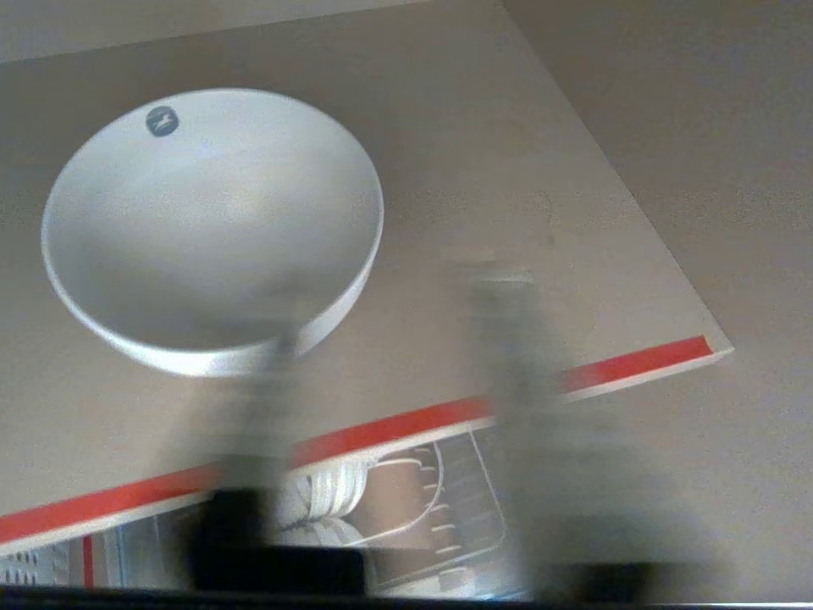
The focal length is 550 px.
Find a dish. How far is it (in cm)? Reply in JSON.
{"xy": [208, 221], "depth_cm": 21.1}
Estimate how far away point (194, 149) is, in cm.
21.2
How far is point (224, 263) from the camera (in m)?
0.205
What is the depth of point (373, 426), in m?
0.217
